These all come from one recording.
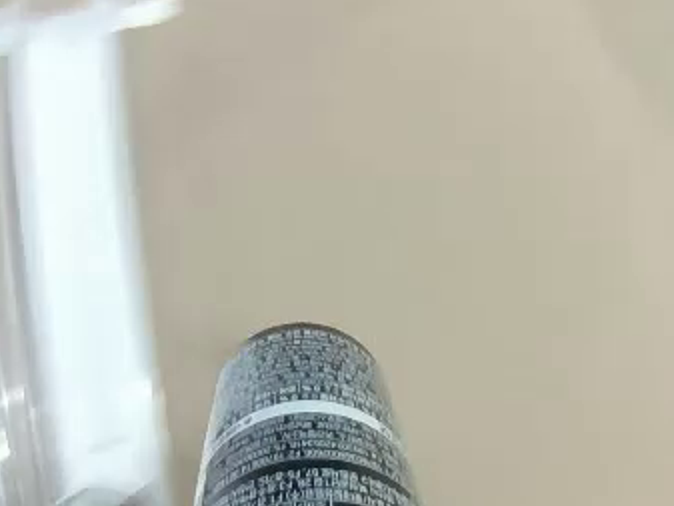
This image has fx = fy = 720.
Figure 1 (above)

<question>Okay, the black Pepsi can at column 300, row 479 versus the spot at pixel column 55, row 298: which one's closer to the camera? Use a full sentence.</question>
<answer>Between the spot at pixel column 55, row 298 and the black Pepsi can at column 300, row 479, the nearer to the camera turns out to be the black Pepsi can at column 300, row 479.</answer>
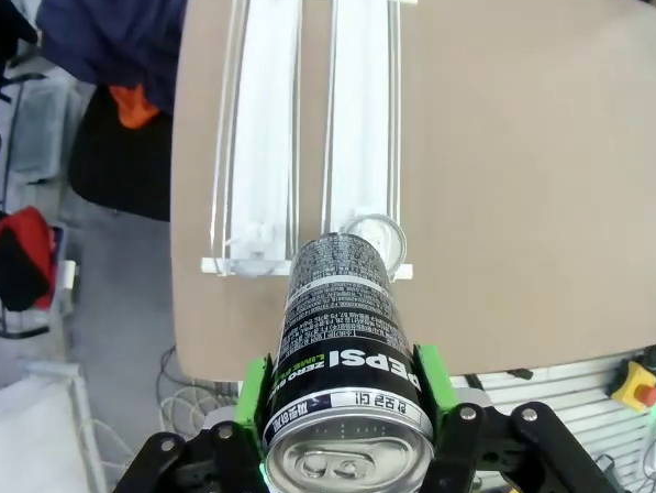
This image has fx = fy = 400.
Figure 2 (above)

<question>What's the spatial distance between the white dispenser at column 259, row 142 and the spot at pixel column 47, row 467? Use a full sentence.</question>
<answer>As the crow flies, the white dispenser at column 259, row 142 to the spot at pixel column 47, row 467 is 1534mm.</answer>
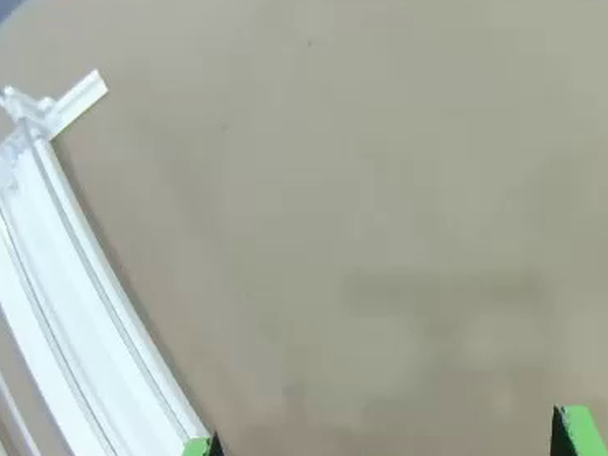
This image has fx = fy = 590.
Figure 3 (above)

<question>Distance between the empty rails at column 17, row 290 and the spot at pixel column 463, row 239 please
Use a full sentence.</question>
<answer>Between the empty rails at column 17, row 290 and the spot at pixel column 463, row 239, the distance is 224mm.</answer>
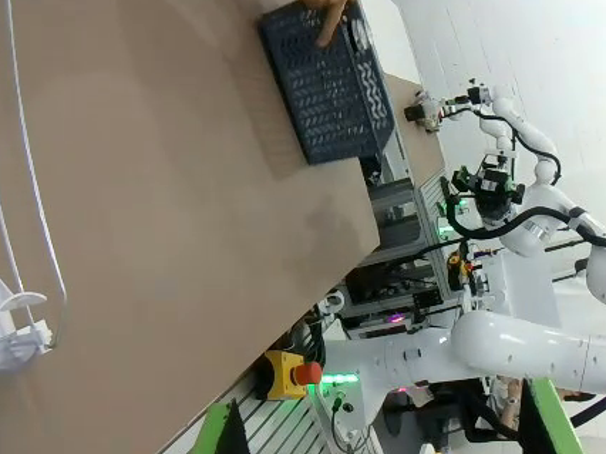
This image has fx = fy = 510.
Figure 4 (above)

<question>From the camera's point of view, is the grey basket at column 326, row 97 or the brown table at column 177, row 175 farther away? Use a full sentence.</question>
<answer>In terms of distance to the camera, between the brown table at column 177, row 175 and the grey basket at column 326, row 97 the larger belongs to the grey basket.</answer>
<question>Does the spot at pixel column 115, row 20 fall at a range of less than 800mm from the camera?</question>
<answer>Yes.</answer>
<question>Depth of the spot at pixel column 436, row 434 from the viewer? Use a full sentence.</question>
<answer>Seen from the camera, the spot at pixel column 436, row 434 lies at a depth of 3357mm.</answer>
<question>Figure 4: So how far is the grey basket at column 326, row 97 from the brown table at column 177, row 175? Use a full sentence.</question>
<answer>The real-world distance between the grey basket at column 326, row 97 and the brown table at column 177, row 175 is approximately 355mm.</answer>
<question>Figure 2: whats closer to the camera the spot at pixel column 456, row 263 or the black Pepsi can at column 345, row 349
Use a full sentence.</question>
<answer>Checking the spot at pixel column 456, row 263 against the black Pepsi can at column 345, row 349, the one with less depth is the black Pepsi can at column 345, row 349.</answer>
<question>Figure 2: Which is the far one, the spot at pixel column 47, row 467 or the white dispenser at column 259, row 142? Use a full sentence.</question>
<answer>Of the two, the spot at pixel column 47, row 467 and the white dispenser at column 259, row 142, the farther is the spot at pixel column 47, row 467.</answer>
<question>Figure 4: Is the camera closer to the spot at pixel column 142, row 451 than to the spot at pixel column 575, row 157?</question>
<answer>Yes.</answer>
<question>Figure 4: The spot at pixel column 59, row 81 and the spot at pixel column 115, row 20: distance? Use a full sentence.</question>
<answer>The spot at pixel column 59, row 81 and the spot at pixel column 115, row 20 sit about 126mm from each other.</answer>
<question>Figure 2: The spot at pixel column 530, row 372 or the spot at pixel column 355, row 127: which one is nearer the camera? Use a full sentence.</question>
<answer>Checking the spot at pixel column 530, row 372 against the spot at pixel column 355, row 127, the one with less depth is the spot at pixel column 355, row 127.</answer>
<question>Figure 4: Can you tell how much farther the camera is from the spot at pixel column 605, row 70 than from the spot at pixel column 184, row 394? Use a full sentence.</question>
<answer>Subtracting the depth of the spot at pixel column 184, row 394 from that of the spot at pixel column 605, row 70 gives 2604mm.</answer>
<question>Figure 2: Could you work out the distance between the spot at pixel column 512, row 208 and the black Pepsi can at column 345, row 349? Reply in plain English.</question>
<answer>Straight-line distance, the spot at pixel column 512, row 208 to the black Pepsi can at column 345, row 349: 412mm.</answer>
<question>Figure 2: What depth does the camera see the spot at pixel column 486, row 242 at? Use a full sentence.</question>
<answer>The spot at pixel column 486, row 242 lies at roughly 463mm from the camera.</answer>
